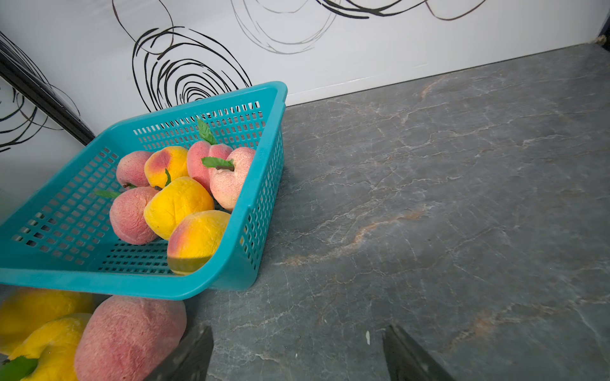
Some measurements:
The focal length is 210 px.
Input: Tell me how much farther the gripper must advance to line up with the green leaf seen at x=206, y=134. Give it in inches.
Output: 9.9 inches
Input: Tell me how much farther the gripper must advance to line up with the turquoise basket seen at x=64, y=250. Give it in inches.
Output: 6.8 inches
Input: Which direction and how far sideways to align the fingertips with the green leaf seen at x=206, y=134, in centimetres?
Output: 13.8 centimetres to the left
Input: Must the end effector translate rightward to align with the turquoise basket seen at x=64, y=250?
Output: Nope
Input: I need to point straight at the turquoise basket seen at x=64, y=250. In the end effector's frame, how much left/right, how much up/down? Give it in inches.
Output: 13.3 inches to the left and 4.8 inches down
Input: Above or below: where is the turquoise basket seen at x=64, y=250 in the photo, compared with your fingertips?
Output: Above
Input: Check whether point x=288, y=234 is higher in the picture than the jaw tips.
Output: Yep
